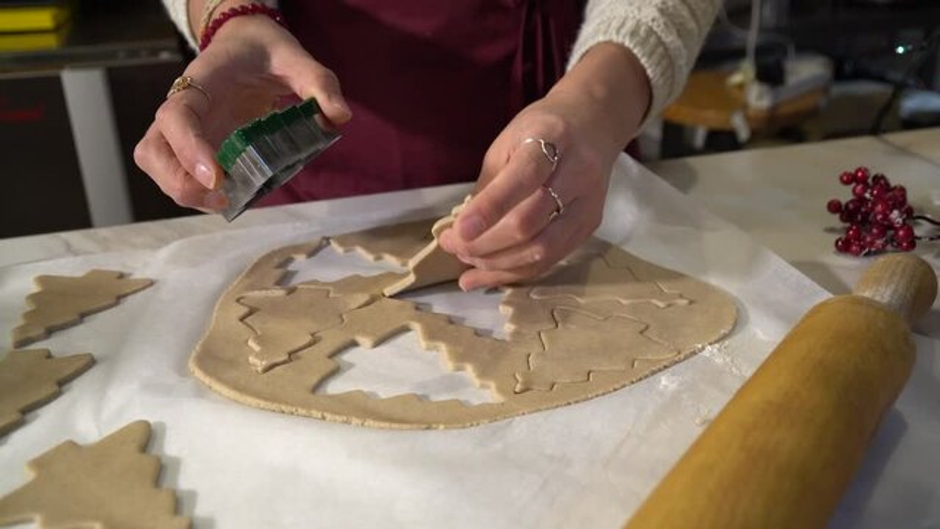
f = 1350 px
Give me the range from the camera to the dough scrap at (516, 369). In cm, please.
Its depth is about 75.0 cm.
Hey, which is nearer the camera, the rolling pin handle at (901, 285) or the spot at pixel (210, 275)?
the rolling pin handle at (901, 285)
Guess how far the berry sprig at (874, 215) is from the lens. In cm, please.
It's roughly 87.3 cm from the lens.
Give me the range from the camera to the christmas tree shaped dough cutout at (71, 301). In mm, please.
I'd estimate 815 mm.
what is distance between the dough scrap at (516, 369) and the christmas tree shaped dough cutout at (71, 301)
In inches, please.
Roughly 10.9 in.
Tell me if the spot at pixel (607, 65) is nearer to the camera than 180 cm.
yes
